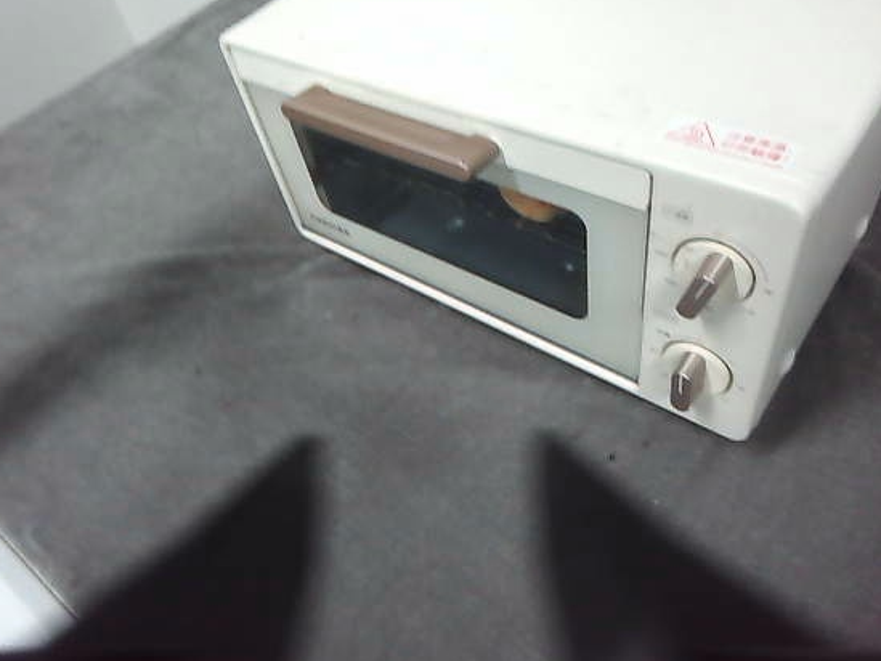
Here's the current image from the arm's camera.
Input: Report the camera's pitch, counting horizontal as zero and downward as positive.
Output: 50 deg.
